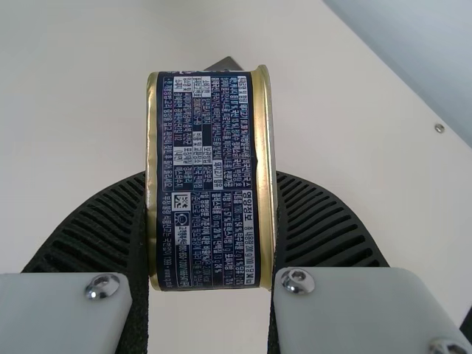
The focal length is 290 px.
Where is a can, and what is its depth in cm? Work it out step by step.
Pixel: (212, 188)
Endpoints: (209, 72), (213, 288)
Apparent size = √((213 - 209)² + (288 - 72)²) = 216 px
True size ≈ 7.8 cm
Depth = focal length × true size / apparent size = 290 × 7.8 / 216 = 10.5 cm
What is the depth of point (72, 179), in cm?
27.3
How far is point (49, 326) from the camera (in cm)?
5.3
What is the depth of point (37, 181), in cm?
26.5
